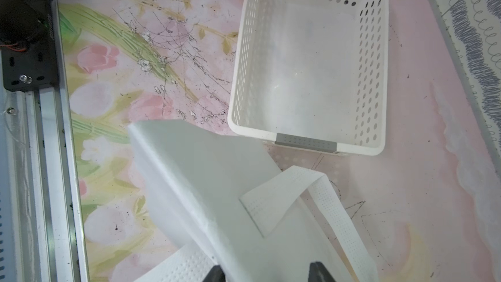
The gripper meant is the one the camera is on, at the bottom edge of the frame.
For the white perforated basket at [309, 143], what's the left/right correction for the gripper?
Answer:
Right 55 millimeters.
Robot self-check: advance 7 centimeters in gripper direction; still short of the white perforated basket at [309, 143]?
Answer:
Yep.
